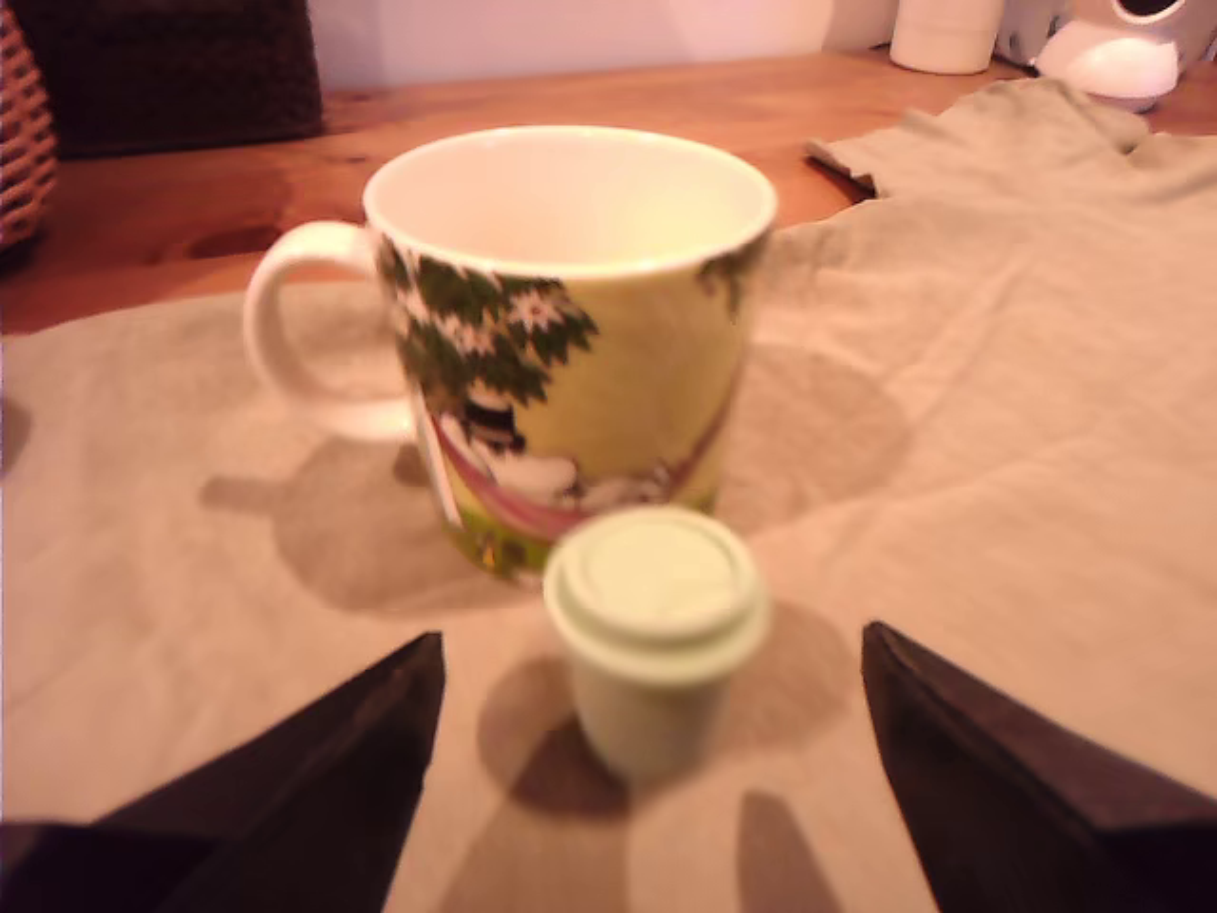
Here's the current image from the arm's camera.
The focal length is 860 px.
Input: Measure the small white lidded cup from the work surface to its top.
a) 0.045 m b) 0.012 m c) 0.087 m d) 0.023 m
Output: a
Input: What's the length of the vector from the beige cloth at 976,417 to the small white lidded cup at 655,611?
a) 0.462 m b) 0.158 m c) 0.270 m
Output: b
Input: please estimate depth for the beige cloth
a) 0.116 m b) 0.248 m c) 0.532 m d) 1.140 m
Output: b
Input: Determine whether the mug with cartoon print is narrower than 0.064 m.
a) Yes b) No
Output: b
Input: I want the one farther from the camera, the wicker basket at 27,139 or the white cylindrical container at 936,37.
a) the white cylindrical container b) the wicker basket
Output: a
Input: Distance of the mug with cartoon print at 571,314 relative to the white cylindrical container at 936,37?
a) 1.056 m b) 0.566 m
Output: b
